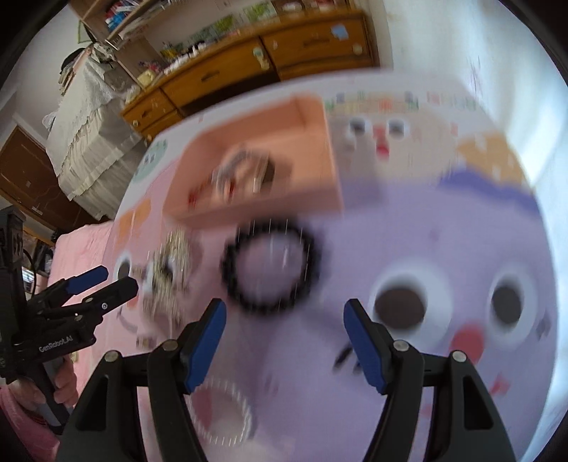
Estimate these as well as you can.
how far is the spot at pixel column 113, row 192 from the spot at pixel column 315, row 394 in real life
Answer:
Straight line: 178.8 cm.
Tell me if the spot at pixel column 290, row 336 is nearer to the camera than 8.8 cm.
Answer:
no
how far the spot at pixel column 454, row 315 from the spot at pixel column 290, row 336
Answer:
Close to 12.5 cm.
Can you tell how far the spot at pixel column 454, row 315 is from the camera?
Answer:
Looks like 11.4 cm.
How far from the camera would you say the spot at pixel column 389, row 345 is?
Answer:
It's roughly 7.2 cm from the lens.
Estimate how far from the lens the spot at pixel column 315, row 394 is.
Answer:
It's roughly 12.9 cm from the lens.
